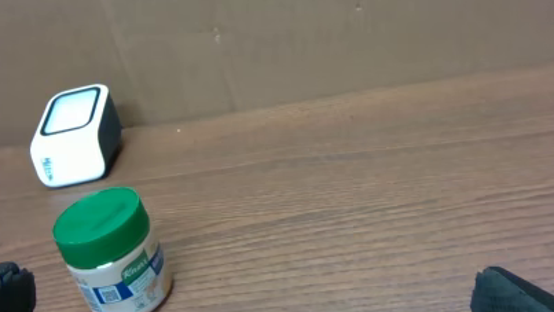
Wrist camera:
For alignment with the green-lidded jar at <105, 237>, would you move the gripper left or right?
It's left for the green-lidded jar at <105, 237>.
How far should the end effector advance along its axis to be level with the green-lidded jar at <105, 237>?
17.1 cm along the approach axis.
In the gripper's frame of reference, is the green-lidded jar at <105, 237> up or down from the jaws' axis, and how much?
Move the gripper 12.4 cm down.
